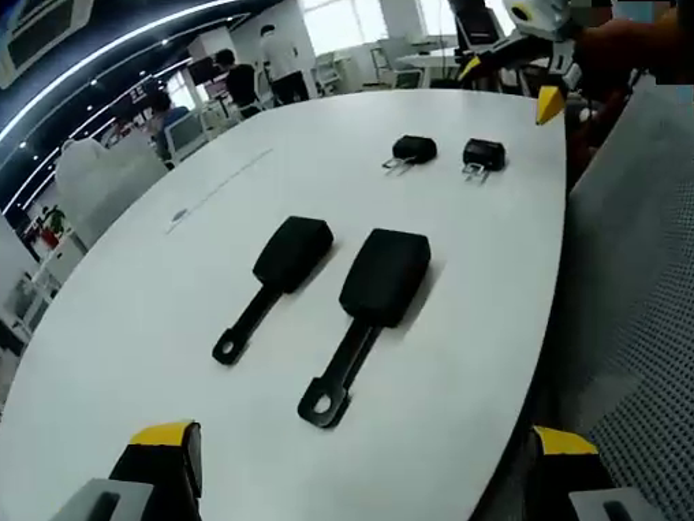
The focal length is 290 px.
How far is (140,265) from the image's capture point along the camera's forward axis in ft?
1.40

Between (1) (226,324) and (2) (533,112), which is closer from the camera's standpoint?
(1) (226,324)

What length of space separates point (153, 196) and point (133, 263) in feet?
1.28

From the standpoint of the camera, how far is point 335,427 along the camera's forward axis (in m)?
0.17

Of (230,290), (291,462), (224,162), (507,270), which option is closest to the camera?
(291,462)

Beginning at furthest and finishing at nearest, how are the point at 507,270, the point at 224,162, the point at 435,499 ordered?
the point at 224,162 > the point at 507,270 > the point at 435,499

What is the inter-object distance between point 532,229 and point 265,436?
0.30 m

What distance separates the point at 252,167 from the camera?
562 millimetres

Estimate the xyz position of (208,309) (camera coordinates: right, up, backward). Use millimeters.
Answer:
(-152, -51, -287)

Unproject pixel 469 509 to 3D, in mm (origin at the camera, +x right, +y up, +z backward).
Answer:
(69, -141, -108)

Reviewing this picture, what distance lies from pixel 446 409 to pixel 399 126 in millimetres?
505

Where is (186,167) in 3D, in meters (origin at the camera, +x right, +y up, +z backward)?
(-0.525, 0.314, -0.812)

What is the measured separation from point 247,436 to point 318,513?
0.259 ft

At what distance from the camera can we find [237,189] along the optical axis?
500 millimetres

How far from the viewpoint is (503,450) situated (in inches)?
5.03

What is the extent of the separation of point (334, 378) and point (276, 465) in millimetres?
77

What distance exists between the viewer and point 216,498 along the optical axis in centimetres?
14.3

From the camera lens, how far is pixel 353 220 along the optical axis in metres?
0.32

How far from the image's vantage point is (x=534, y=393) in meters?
0.15

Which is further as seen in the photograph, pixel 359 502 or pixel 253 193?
pixel 253 193

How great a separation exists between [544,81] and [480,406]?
12.95 inches

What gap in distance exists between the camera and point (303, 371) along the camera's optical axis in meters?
0.21
